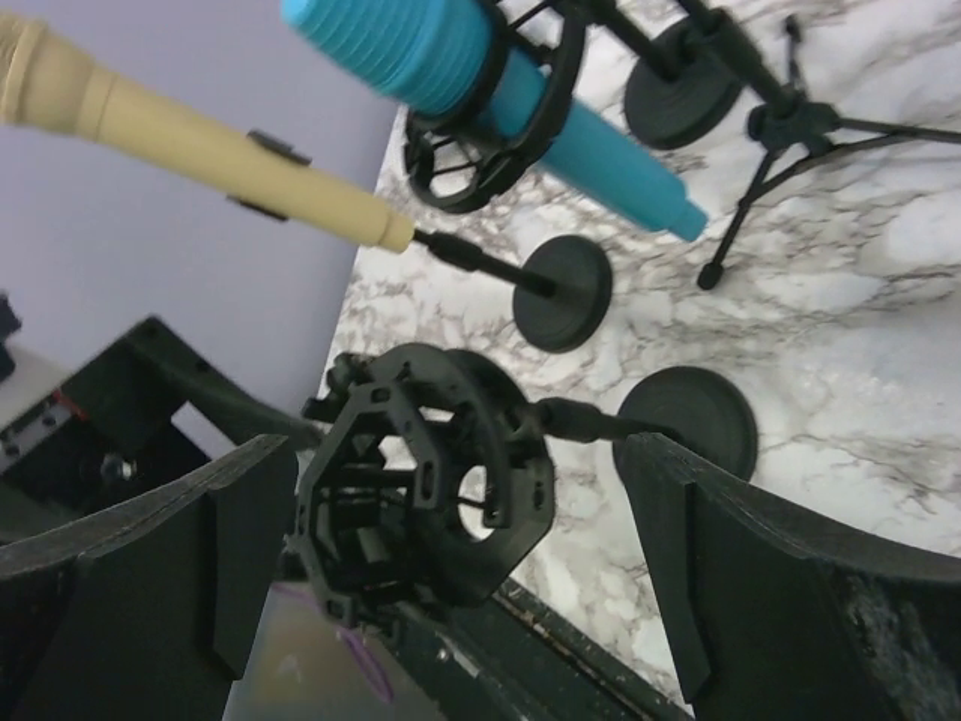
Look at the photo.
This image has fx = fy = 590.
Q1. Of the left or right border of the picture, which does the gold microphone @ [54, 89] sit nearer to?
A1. left

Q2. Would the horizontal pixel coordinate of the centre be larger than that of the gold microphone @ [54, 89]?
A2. yes

